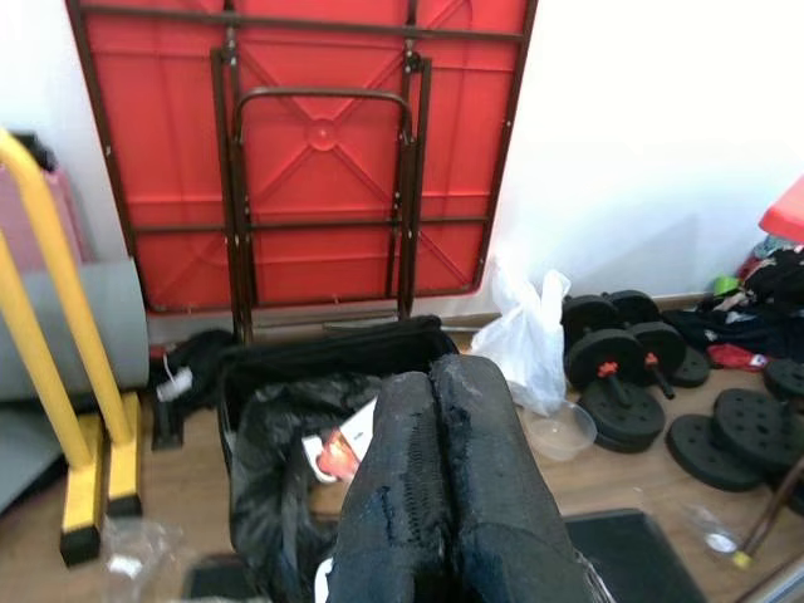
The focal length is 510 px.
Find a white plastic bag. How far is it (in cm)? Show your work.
Pixel: (523, 339)
Opposite edges: (482, 329), (563, 345)
Span in the image = √((563 − 482)² + (345 − 329)²) = 83 px
Physical span ≈ 21.4 cm
Distance from the camera = focal length × physical span / span in the image = 510 × 21.4 / 83 = 131.5 cm
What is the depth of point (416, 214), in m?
1.180
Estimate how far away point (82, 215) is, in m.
1.105
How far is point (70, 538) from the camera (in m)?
0.914
